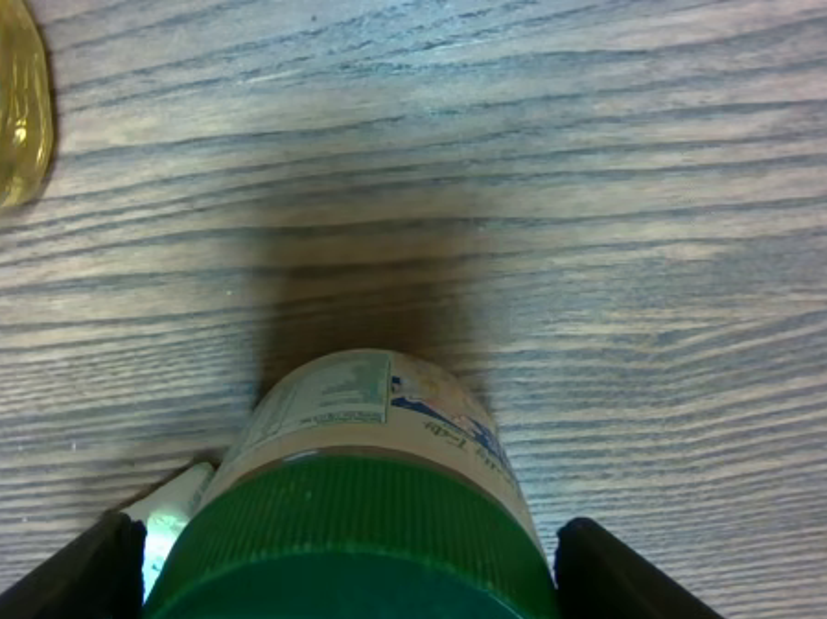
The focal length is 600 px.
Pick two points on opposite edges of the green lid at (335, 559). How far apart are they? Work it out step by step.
Physical span ≈ 5.3 cm
Endpoints: (170, 559), (544, 559)
Span in pixels = 544 − 170 = 374 px
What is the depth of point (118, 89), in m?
0.138
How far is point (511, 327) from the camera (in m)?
0.149
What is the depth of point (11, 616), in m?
0.063
